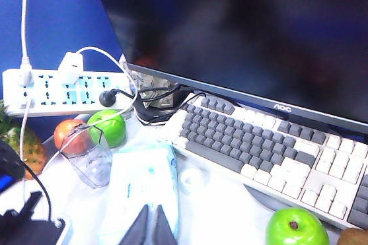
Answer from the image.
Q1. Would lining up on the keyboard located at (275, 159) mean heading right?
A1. Yes.

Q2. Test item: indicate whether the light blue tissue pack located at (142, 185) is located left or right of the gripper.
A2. left

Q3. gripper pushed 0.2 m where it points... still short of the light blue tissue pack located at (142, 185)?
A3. Yes.

